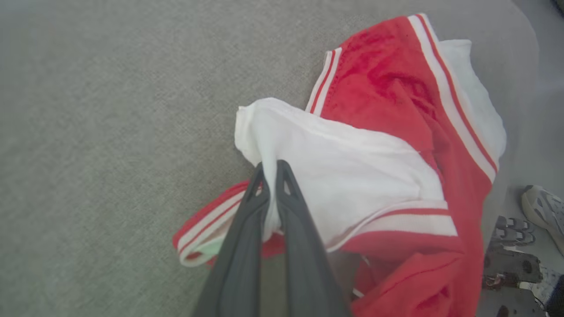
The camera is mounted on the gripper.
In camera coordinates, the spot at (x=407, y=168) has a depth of 139 millimetres.
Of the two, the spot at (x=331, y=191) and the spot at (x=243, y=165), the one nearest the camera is the spot at (x=331, y=191).
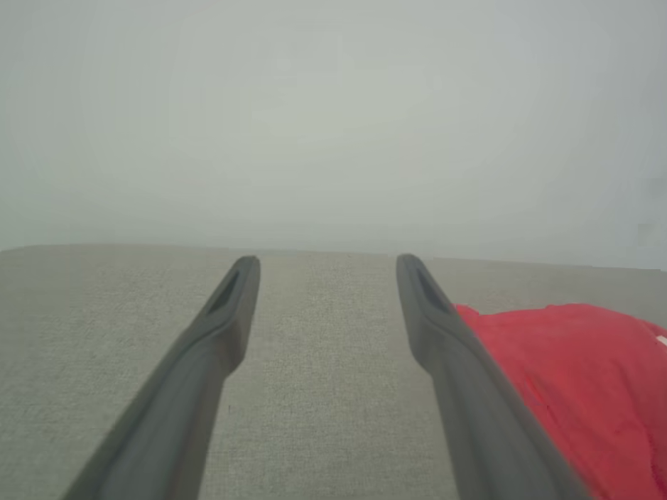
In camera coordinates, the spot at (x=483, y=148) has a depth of 584 millimetres.
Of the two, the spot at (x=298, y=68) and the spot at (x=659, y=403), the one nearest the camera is the spot at (x=659, y=403).
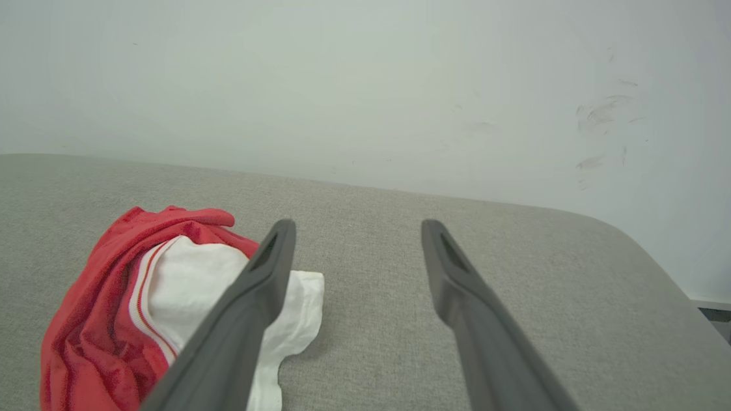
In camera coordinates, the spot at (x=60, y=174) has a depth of 446 millimetres.
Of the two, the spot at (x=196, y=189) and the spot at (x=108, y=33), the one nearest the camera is the spot at (x=196, y=189).
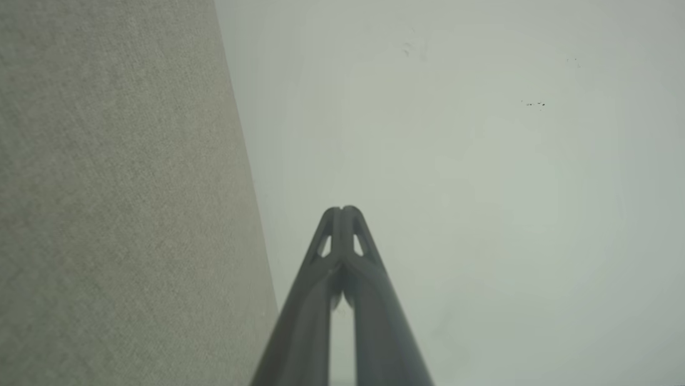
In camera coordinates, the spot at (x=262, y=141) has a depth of 617 millimetres.
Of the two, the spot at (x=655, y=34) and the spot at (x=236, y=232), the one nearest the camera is the spot at (x=236, y=232).
